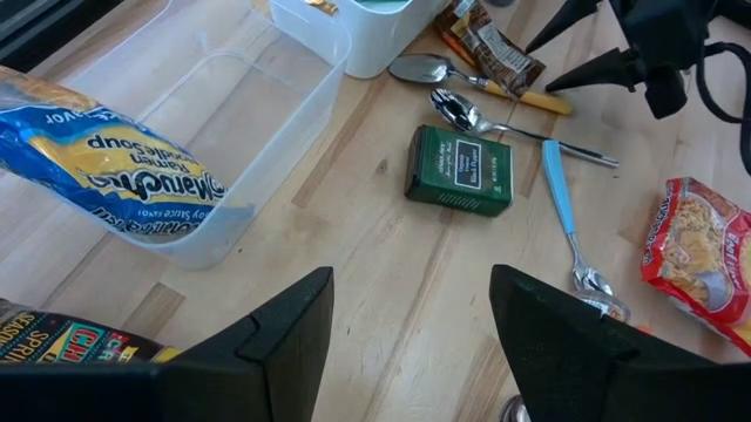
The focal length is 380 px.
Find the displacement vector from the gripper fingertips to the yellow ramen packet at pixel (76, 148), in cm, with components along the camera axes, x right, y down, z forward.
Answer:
(-15.4, -5.1, 7.0)
